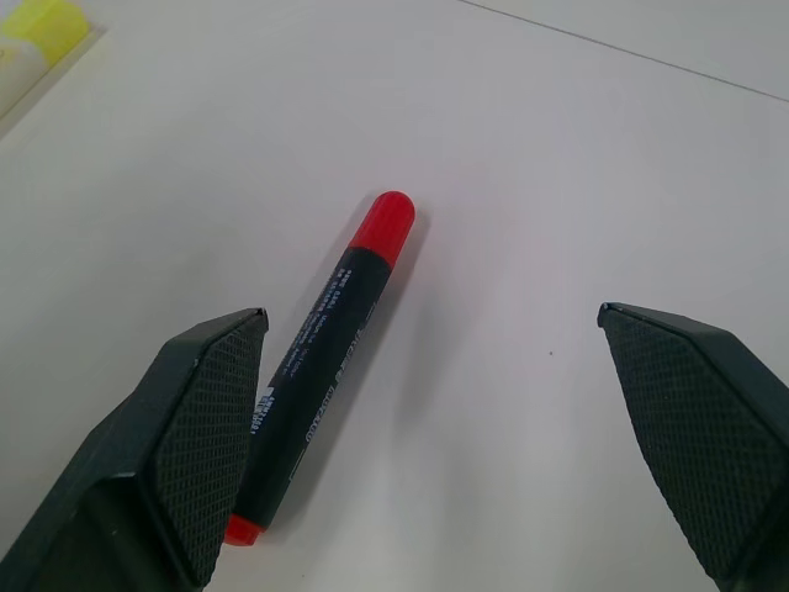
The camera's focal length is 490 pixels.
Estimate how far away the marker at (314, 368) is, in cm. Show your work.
Actual span ≈ 1.8 cm
Opposite edges: (286, 354), (338, 380)
Span in pixels = √((338 - 286)² + (380 - 354)²) = 58 px
Distance = focal length × actual span / span in pixels = 490 × 1.8 / 58 = 15.2 cm
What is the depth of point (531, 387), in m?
0.15
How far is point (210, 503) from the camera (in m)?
0.07
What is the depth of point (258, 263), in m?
0.18
